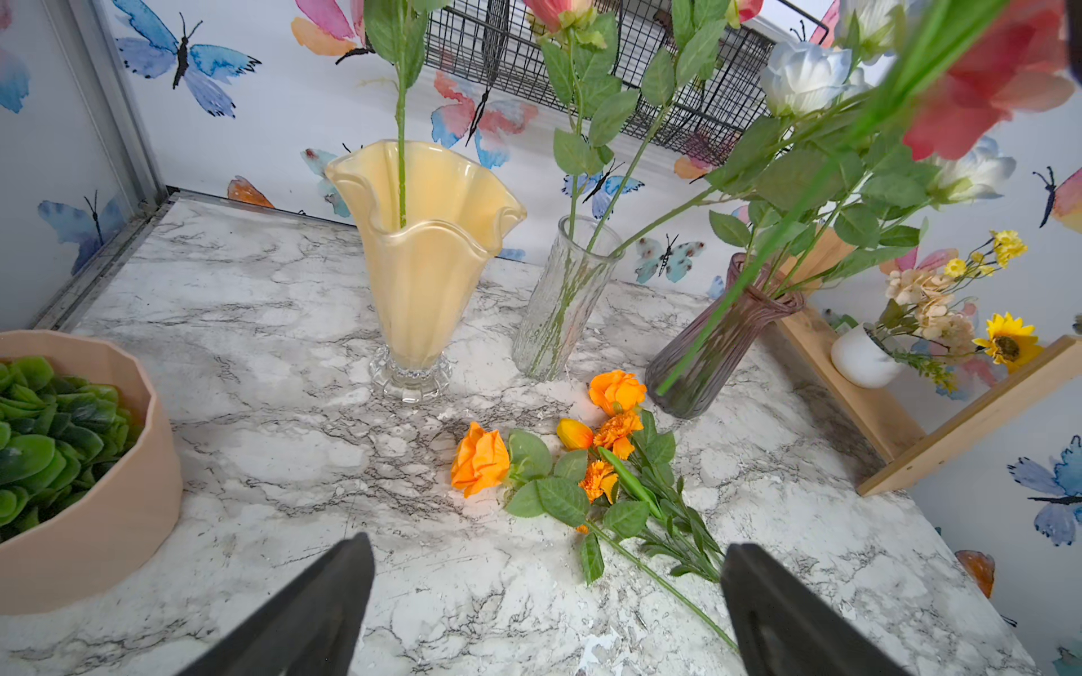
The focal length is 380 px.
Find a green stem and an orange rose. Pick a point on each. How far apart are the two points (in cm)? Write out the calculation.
Green stem: at (640, 564), depth ≈ 37.7 cm
Orange rose: at (482, 463), depth ≈ 36.0 cm
Difference across the image ≈ 18.3 cm
Depth difference = 37.7 - 36.0 = 1.7 cm
Distance = sqrt(difference across the image^2 + depth difference^2) = sqrt(18.3^2 + 1.7^2) = 18.4 cm
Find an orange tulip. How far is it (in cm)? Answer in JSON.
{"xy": [576, 435], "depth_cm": 43.1}
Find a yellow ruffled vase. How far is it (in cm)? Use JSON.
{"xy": [426, 259], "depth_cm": 28.0}
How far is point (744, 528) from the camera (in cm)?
46.6
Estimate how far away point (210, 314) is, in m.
0.407
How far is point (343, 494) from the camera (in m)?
0.343
